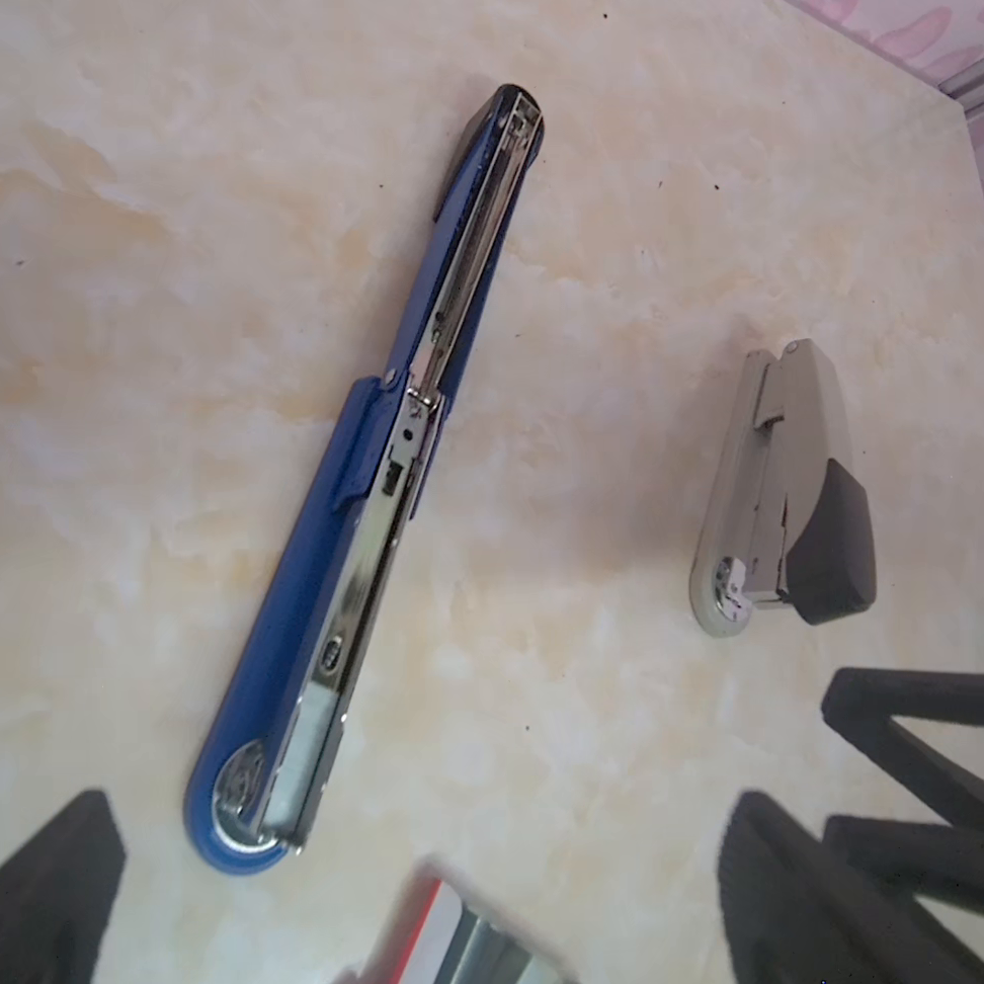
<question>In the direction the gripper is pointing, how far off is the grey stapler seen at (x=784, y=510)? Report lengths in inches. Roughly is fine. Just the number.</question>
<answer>8</answer>
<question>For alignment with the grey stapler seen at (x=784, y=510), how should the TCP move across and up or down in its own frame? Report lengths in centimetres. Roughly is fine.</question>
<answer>17 right, then 8 down</answer>
